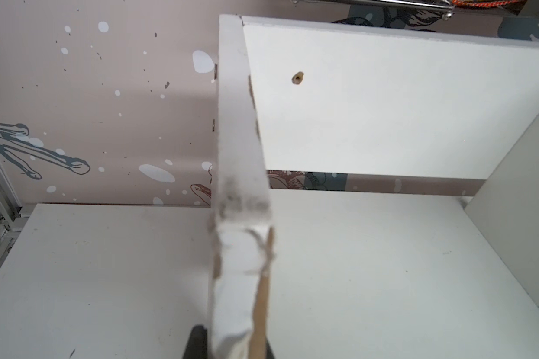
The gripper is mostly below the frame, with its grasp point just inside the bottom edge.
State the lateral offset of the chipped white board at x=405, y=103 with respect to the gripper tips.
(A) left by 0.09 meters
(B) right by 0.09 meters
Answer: B
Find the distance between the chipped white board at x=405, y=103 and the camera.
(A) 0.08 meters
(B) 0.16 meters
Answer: B
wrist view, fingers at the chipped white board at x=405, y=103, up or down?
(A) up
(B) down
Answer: A
